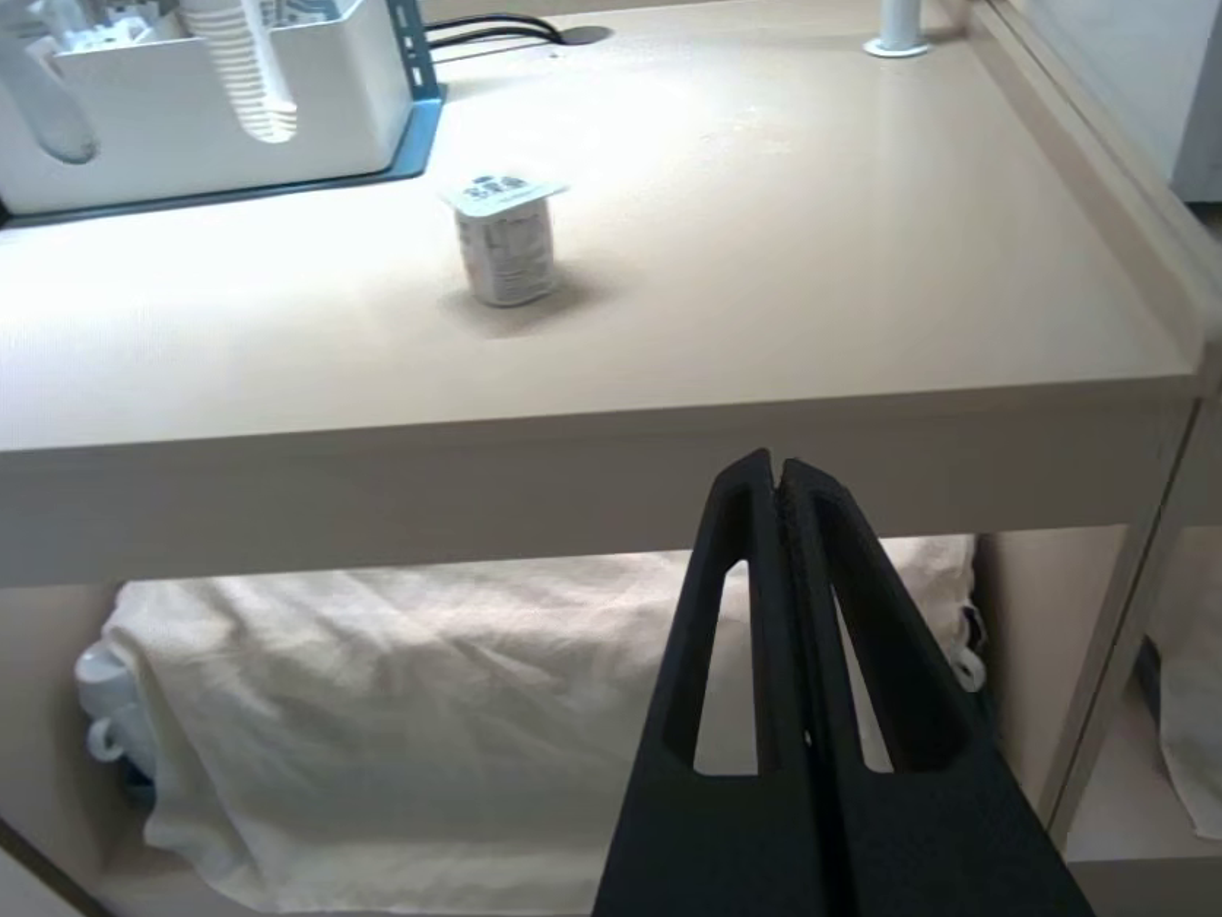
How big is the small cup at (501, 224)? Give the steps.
Actual size ~ 6.9 cm
Edges: (498, 307), (504, 174)
Size in the image = sqrt((504 - 498)**2 + (307 - 174)**2) = 133 px
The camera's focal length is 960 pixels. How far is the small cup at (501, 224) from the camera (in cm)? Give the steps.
Depth = focal length * actual size / size in the image = 960 * 6.9 / 133 = 49.8 cm
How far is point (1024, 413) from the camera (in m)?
0.454
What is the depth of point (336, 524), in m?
0.502
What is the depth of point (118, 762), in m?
0.859
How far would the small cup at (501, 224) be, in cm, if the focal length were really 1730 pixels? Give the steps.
Depth = focal length * actual size / size in the image = 1730 * 6.9 / 133 = 89.8 cm
